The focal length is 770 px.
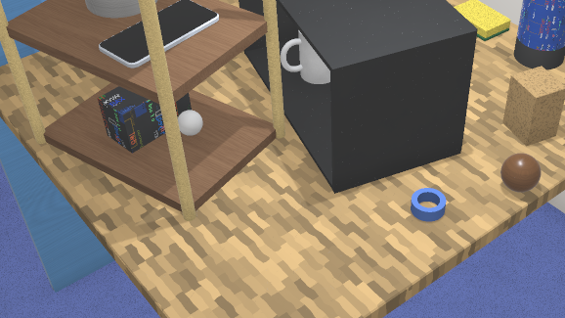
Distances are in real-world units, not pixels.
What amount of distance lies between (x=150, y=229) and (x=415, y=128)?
406 millimetres

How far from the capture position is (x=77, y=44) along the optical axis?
1.064 meters

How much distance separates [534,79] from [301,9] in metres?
0.370

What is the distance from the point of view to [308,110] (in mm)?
1261

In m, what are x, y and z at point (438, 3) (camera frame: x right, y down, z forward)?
(0.222, -0.222, 1.084)

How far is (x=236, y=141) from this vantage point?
1196mm

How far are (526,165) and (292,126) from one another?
376mm

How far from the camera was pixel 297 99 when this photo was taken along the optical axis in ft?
4.213

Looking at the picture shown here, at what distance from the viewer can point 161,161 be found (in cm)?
117.0

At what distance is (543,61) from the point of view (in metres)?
1.309

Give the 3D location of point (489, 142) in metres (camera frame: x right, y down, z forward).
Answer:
(0.325, -0.026, 1.187)

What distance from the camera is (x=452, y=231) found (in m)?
1.051

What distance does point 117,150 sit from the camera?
3.926 ft

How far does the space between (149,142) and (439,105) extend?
0.450 meters

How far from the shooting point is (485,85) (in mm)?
1297

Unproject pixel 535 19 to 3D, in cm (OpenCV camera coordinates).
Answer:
(42.4, -23.5, 126.8)
